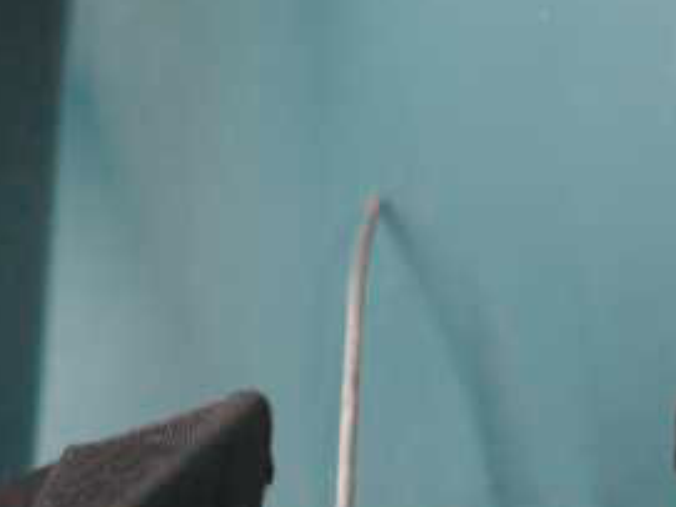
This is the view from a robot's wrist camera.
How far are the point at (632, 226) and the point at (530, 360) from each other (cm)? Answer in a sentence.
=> As the crow flies, the point at (632, 226) to the point at (530, 360) is 2.6 centimetres.
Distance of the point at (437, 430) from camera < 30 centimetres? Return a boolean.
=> True
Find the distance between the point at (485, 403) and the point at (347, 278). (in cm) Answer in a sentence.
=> The vector from the point at (485, 403) to the point at (347, 278) has a length of 2.8 centimetres.
